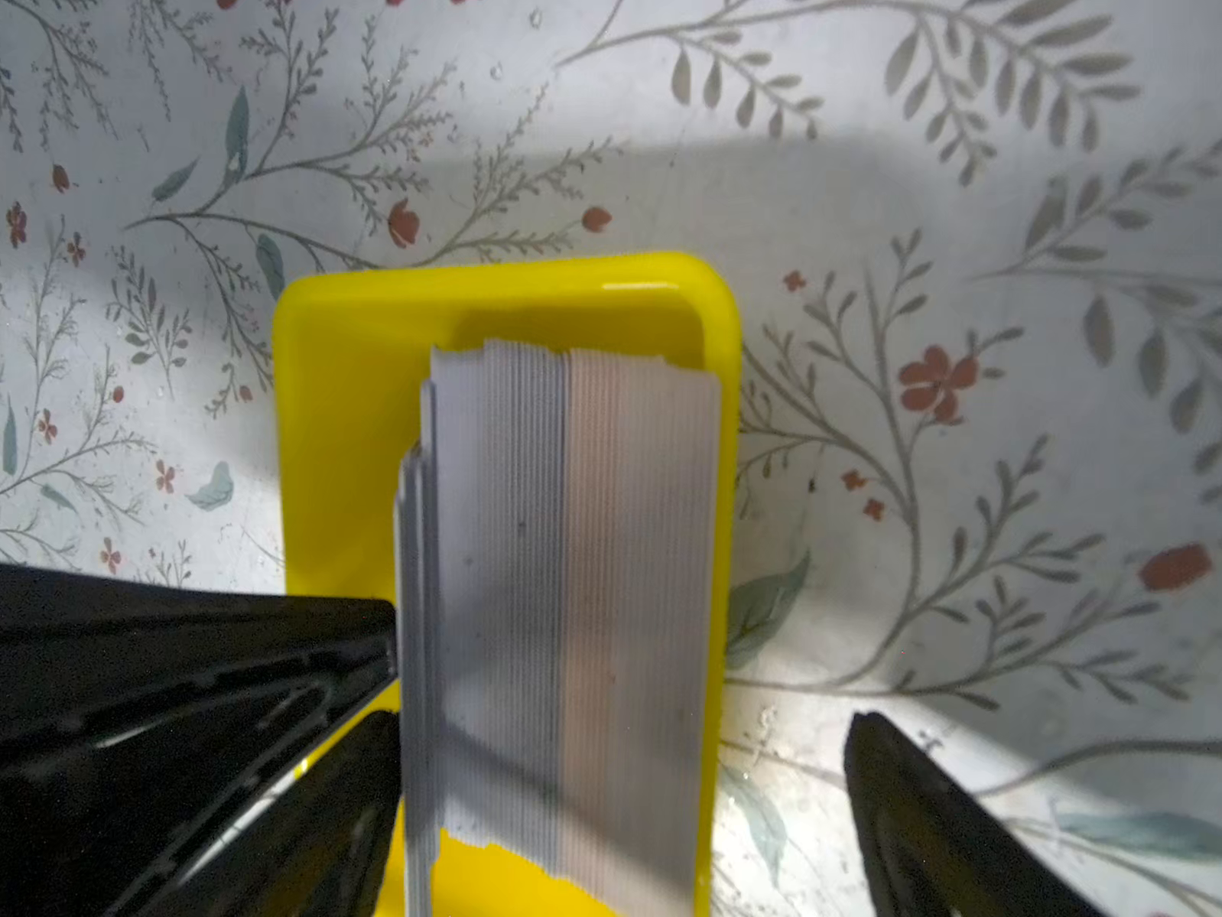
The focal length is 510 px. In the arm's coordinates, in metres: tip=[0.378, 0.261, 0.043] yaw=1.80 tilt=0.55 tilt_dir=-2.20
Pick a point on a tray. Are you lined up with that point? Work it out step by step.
Tray: pixel (349, 398)
Where the gripper would land: (624, 741)
Gap right in the picture ~ -0.061 m
Gap up in the picture ~ 0.059 m
Picture right, in the arm's axes = (cos(yaw), sin(yaw)) = (cos(1.80), sin(1.80)) = (-0.227, 0.974)
Picture up, in the arm's axes = (-sin(yaw), cos(yaw)) = (-0.974, -0.227)
Move = gap right * picture right + gap up * picture up = -0.061 * (-0.227, 0.974) + 0.059 * (-0.974, -0.227) = (-0.044, -0.073) m
Goal = tip + move = (0.378, 0.261) + (-0.044, -0.073) = (0.334, 0.188) m
Distance to move = sqrt((-0.044)**2 + (-0.073)**2) = 0.085 m
Lined up (within 0.02 m)? 0.085 >= 0.02, so no
